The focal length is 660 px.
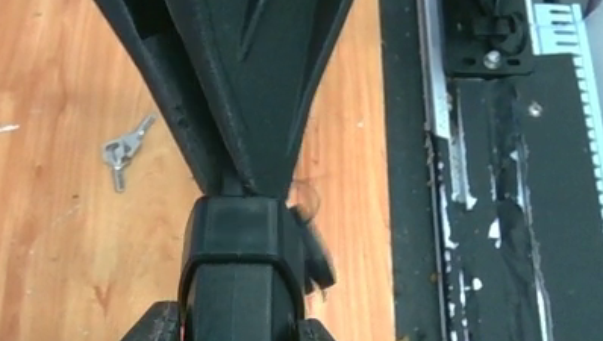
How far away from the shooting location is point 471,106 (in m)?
0.528

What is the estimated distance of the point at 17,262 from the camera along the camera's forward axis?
444mm

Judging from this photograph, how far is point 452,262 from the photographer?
473 millimetres

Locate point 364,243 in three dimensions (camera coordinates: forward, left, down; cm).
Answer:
(47.3, -4.4, 5.3)

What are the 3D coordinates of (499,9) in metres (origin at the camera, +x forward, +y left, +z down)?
(0.554, -0.155, -0.126)

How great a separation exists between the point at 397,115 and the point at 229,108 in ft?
1.261

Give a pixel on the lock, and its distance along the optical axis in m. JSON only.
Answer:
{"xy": [240, 297], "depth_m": 0.122}

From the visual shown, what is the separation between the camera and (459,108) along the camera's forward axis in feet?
1.732

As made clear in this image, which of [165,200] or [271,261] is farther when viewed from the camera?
[165,200]

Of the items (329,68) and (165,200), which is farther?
(329,68)

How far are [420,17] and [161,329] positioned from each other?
488 mm

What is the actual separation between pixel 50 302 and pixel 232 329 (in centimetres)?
35.9

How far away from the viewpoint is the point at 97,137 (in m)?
0.491

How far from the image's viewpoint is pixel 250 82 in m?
0.161

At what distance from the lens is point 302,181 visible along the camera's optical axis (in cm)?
49.0

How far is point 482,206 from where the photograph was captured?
0.493m

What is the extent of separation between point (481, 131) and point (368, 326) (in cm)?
17.9

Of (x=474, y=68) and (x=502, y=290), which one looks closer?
(x=502, y=290)
